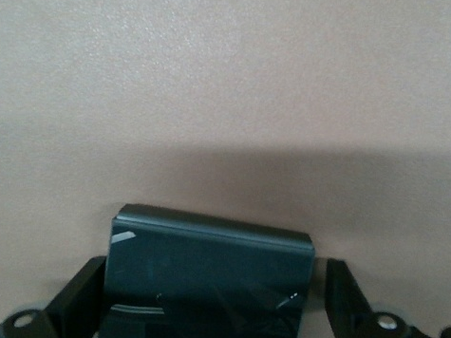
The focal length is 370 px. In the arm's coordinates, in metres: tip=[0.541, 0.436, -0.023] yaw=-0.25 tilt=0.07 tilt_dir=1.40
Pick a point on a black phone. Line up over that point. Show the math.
Black phone: pixel (207, 285)
Where the gripper would land: (222, 269)
Gap right in the picture: about -0.003 m
Gap up in the picture: about 0.008 m, ignoring height (the point only appears below the landing spot because of the viewpoint)
Picture right, in the arm's axes = (cos(yaw), sin(yaw)) = (cos(-0.25), sin(-0.25)) = (0.969, -0.247)
Picture up, in the arm's axes = (-sin(yaw), cos(yaw)) = (0.247, 0.969)
Move = gap right * picture right + gap up * picture up = -0.003 * (0.969, -0.247) + 0.008 * (0.247, 0.969) = (-0.001, 0.008) m
Target = tip + move = (0.541, 0.436) + (-0.001, 0.008) = (0.540, 0.444) m
Length of the move = sqrt((-0.001)^2 + 0.008^2) = 0.008 m
Lined up to begin with (within 0.02 m)? 0.008 < 0.02, so yes
